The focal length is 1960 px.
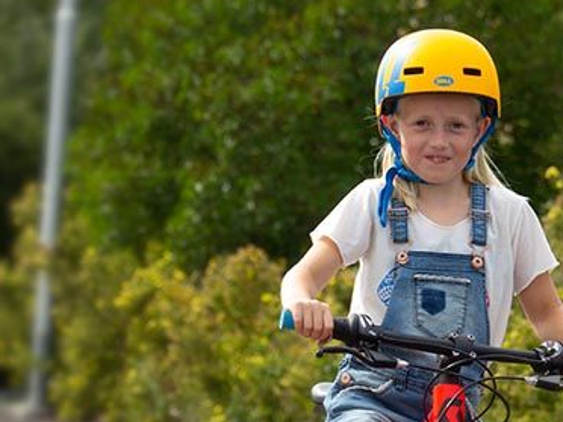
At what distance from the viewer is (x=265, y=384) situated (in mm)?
11698

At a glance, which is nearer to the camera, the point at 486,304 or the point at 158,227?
the point at 486,304

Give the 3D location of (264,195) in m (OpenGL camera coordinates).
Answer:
(-0.11, 0.09, -11.98)

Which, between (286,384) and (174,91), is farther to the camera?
(174,91)

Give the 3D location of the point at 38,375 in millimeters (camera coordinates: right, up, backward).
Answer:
(-2203, -1496, -17787)

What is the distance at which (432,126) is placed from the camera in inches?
201

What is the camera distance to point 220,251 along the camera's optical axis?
13186mm

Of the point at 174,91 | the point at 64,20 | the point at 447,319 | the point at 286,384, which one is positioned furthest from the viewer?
the point at 64,20

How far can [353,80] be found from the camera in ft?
37.9

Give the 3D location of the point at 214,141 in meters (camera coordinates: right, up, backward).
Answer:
(-0.42, 0.44, -12.33)

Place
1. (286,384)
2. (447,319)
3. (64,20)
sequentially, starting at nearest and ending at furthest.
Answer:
(447,319) < (286,384) < (64,20)

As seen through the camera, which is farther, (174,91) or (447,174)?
(174,91)

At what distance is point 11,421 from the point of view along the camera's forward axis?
16.9 meters

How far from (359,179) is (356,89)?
53 centimetres

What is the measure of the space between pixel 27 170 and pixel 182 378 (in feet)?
30.8

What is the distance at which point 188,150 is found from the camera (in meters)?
13.1

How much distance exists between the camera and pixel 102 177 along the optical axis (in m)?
14.0

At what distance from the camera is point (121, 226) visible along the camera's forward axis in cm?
1426

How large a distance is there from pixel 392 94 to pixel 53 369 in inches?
513

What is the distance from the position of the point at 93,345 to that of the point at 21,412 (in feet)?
5.69

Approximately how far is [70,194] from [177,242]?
2.03 meters

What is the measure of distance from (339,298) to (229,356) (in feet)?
6.45

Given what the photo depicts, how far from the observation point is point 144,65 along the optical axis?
1333 centimetres
